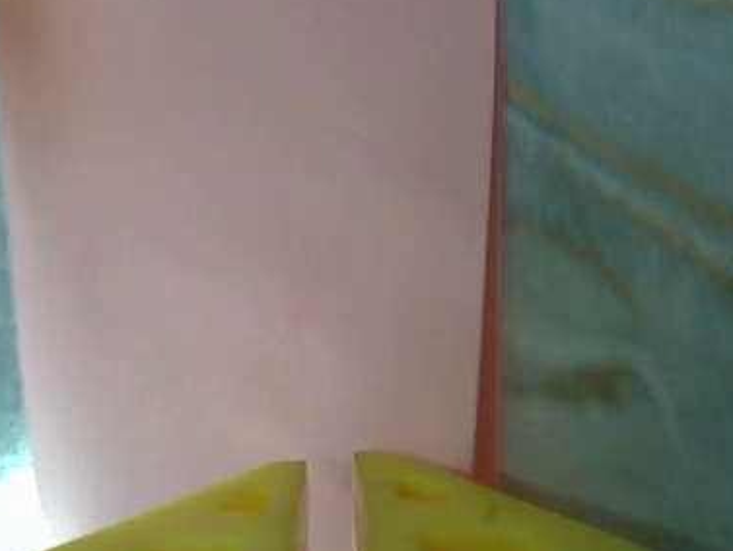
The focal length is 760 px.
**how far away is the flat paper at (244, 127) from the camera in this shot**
I'd estimate 4.1 in.

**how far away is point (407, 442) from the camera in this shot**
I'd estimate 4.2 in.

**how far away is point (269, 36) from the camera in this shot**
I'd estimate 3.8 in.

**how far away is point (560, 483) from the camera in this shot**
I'd estimate 3.7 in.

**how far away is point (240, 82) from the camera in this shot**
I'd estimate 4.0 in.

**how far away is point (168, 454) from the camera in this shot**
I'd estimate 5.5 in.

